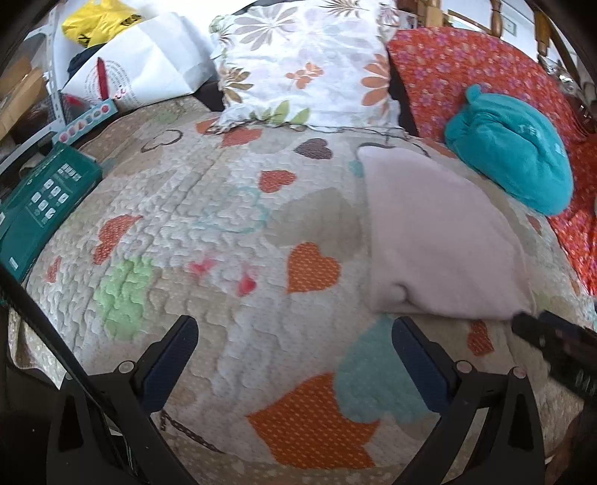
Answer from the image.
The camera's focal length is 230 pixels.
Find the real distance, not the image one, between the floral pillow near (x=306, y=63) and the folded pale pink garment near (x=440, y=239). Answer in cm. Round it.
44 cm

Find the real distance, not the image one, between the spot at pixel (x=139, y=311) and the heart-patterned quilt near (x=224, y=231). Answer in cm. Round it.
13 cm

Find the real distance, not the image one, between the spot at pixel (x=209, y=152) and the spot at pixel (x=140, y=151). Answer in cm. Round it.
19 cm

